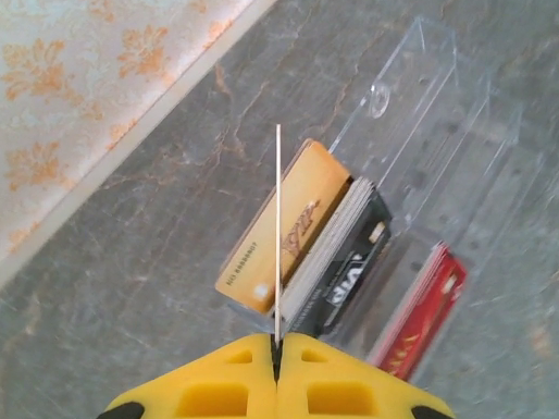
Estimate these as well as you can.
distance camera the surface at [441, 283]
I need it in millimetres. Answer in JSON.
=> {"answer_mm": 262}
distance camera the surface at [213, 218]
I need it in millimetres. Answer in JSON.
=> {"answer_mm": 357}
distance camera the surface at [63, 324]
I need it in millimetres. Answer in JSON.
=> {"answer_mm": 367}
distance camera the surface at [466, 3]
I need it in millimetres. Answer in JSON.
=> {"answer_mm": 350}
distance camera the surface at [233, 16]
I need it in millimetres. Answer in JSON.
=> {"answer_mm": 416}
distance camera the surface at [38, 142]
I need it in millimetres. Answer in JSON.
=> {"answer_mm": 367}
